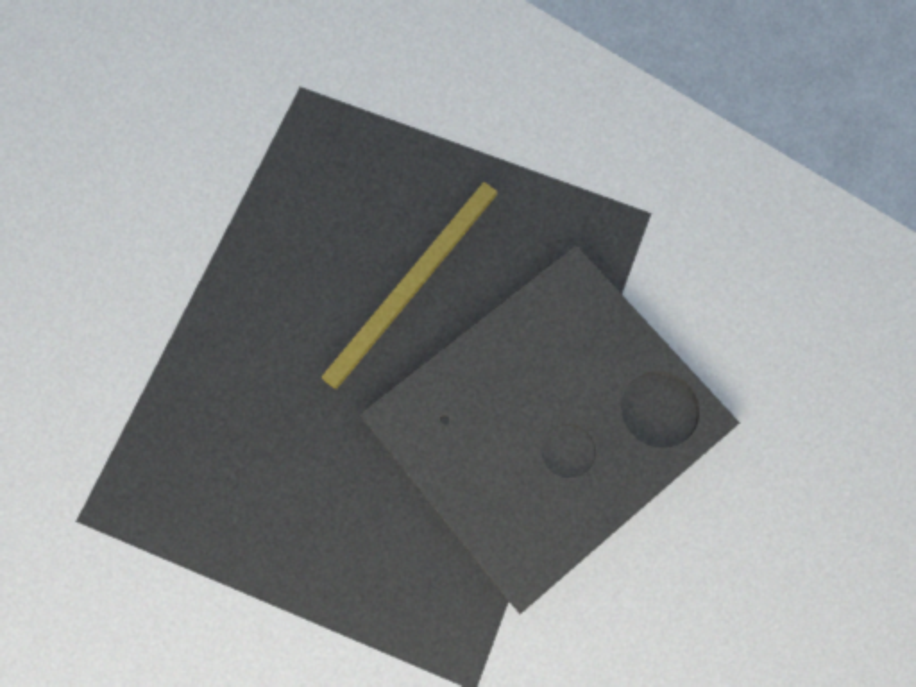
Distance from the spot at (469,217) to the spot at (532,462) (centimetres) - 18.0 centimetres
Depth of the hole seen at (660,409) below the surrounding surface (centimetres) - 0.9 centimetres
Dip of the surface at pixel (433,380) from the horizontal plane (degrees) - 0 deg
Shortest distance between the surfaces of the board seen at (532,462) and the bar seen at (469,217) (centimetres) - 2.6 centimetres
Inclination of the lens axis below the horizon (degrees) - 73 deg
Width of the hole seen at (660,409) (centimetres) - 5.2 centimetres
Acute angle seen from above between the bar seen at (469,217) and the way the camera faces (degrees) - 36 deg
